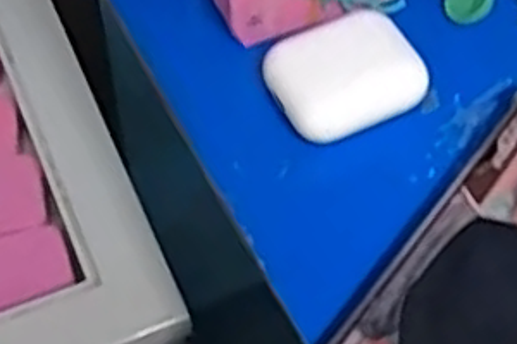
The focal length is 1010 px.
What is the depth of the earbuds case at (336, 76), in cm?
36.4
